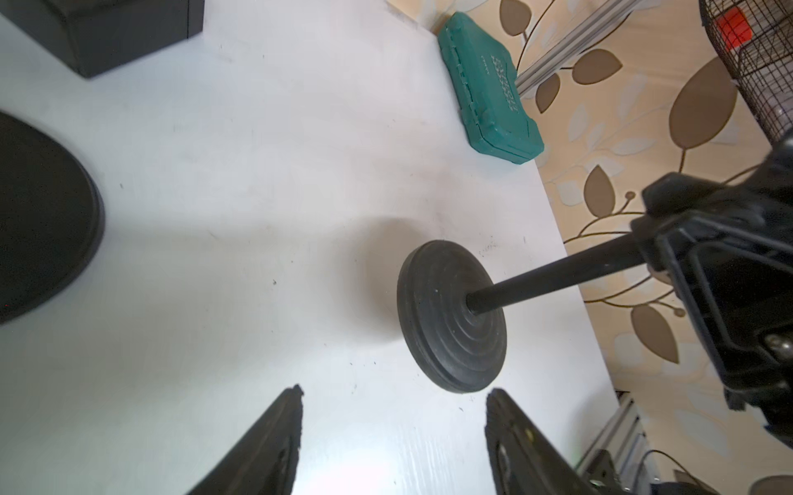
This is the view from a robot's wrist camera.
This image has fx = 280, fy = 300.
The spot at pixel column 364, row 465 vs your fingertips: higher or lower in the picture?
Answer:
Lower.
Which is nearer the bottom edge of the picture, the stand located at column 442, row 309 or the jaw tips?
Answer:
The jaw tips.
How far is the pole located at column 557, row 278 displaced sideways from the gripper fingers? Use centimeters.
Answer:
10.2 cm right.
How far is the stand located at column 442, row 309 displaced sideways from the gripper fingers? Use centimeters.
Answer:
3.4 cm right.
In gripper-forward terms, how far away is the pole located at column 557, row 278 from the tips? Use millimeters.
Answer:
84 mm.
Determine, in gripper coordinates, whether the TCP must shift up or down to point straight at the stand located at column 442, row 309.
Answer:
Down.
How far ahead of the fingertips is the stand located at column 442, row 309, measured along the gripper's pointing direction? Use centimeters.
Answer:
10.1 cm.
